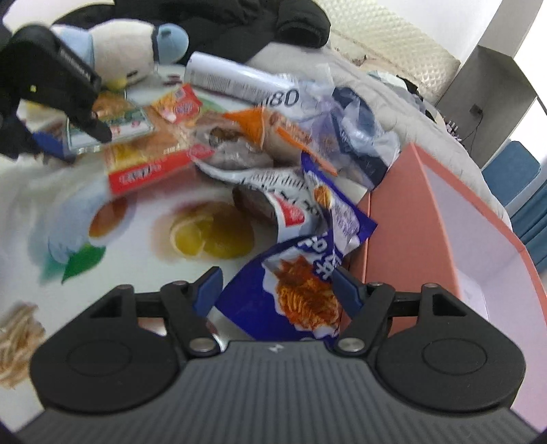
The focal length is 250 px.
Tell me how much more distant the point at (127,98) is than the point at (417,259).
14.4 centimeters.
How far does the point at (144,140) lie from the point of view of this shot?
24.5 centimeters.
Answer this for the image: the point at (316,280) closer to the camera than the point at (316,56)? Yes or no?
Yes.
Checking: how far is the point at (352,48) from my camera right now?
139.7 centimeters.
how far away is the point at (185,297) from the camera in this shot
8.0 centimeters.
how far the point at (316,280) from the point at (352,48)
175.6 centimeters.
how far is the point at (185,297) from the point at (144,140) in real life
22.9 centimeters.
